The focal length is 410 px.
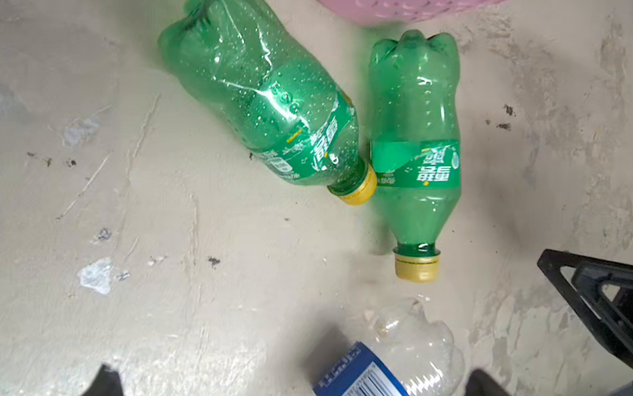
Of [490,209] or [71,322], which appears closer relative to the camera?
[71,322]

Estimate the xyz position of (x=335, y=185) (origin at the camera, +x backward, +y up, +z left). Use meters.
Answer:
(-0.279, 0.009, -0.011)

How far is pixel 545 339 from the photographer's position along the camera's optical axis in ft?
1.563

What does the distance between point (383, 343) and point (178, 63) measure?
0.200 meters

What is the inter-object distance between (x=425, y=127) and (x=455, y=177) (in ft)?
0.126

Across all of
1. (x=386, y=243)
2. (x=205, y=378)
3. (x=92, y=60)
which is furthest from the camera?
(x=386, y=243)

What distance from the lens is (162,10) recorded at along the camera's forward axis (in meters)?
0.222

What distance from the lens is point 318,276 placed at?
295 mm

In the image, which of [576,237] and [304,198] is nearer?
[304,198]

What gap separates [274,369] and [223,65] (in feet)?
0.612

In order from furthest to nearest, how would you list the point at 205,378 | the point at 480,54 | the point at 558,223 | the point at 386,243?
the point at 558,223 → the point at 480,54 → the point at 386,243 → the point at 205,378

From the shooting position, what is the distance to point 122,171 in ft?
0.709

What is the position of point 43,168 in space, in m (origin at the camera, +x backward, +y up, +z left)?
(-0.195, 0.014, 0.135)

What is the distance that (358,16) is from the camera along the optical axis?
278 millimetres

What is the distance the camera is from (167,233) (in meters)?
0.232

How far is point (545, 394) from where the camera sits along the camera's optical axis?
0.476m

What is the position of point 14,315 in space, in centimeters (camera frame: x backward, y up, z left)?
(-19.4, -5.2, 14.4)

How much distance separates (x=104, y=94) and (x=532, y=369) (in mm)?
472

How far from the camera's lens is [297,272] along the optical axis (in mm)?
285

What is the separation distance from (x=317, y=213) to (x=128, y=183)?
127 mm

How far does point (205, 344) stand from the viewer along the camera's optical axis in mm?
250

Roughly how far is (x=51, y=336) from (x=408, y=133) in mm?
230

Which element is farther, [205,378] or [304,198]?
[304,198]
